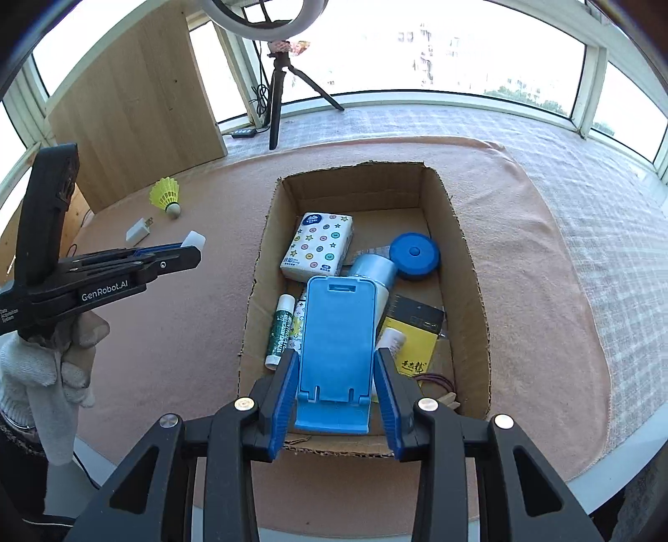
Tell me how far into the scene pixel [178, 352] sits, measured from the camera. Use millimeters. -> Roughly 252 mm from the viewpoint.
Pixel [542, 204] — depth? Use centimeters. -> Somewhere near 26.6 cm.
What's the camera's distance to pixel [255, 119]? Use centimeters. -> Close to 47.1 cm.
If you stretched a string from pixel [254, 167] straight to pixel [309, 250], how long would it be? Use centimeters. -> Just about 26.5 cm.
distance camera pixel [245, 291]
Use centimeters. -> Depth: 27.5 cm.
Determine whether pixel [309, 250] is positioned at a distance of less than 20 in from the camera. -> yes
